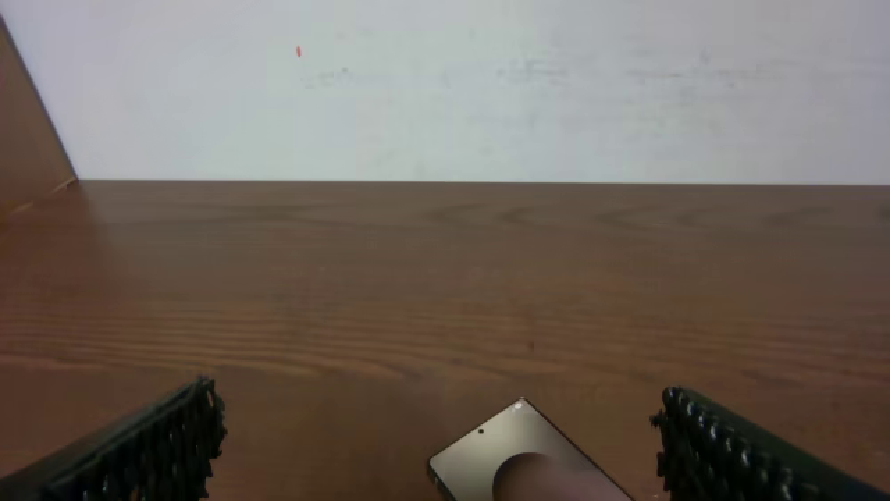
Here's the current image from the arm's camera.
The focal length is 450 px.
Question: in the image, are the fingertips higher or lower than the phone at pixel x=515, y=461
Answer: In the image, the fingertips appear higher than the phone at pixel x=515, y=461.

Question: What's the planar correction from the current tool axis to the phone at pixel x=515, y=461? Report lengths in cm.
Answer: The gripper should go 3.8 cm right and 14.6 cm down.

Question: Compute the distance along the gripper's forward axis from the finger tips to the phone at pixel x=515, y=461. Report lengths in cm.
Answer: Close to 10.5 cm.

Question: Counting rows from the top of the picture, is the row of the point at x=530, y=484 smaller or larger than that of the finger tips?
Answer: The row number is larger for the point at x=530, y=484.

